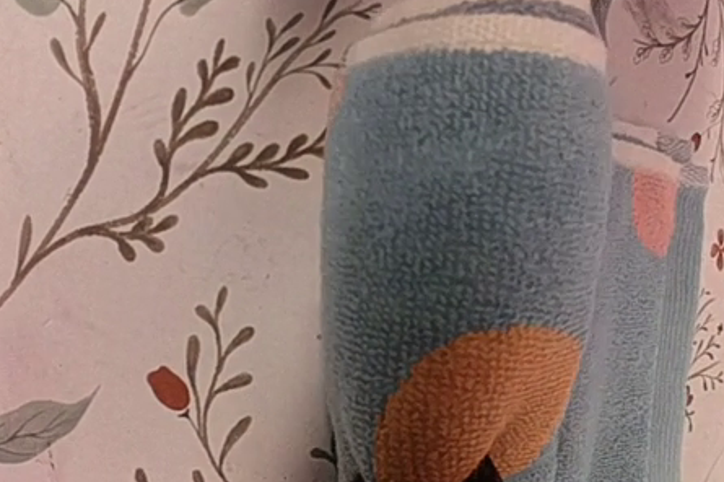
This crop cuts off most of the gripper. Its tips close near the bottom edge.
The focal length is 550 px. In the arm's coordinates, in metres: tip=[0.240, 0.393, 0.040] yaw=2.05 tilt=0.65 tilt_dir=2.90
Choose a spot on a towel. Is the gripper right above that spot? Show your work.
Towel: pixel (511, 230)
Spot straight below the gripper: (426, 476)
Offset right in the image ≈ 0.004 m
Offset up in the image ≈ 0.046 m
Image right, in the arm's axes = (cos(yaw), sin(yaw)) = (cos(2.05), sin(2.05)) = (-0.461, 0.887)
Image up, in the arm's axes = (-sin(yaw), cos(yaw)) = (-0.887, -0.461)
Move = offset right × image right + offset up × image up = 0.004 × (-0.461, 0.887) + 0.046 × (-0.887, -0.461) = (-0.043, -0.018) m
Target = tip + move = (0.240, 0.393) + (-0.043, -0.018) = (0.197, 0.375) m
Distance to move = √((-0.043)² + (-0.018)²) = 0.047 m
Lined up (within 0.02 m)? 0.047 ≥ 0.02, so no
